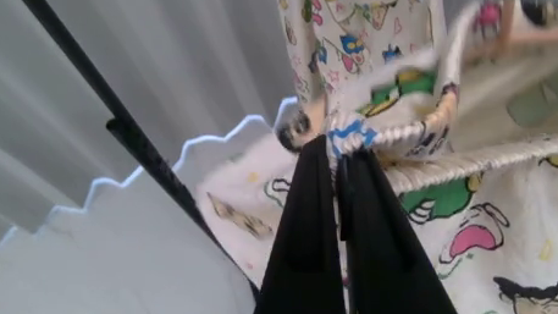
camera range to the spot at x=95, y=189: 148.8 cm.
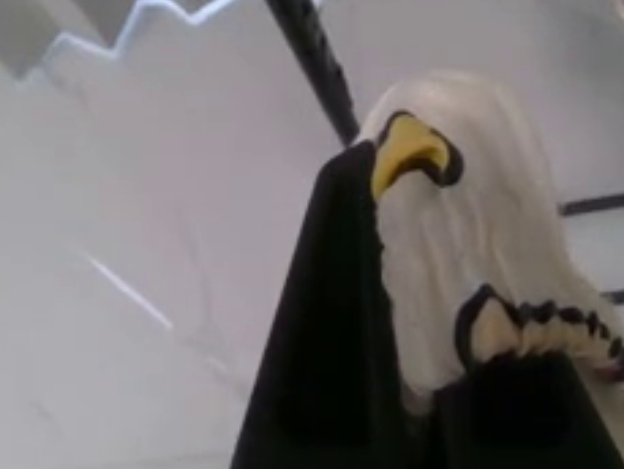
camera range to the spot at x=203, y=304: 134.2 cm.
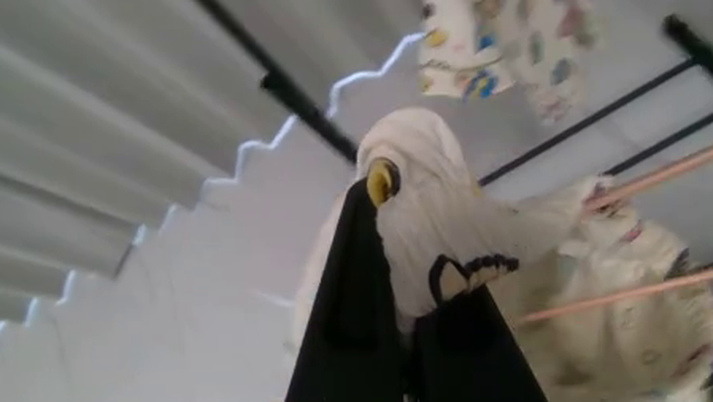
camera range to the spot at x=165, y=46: 127.2 cm.
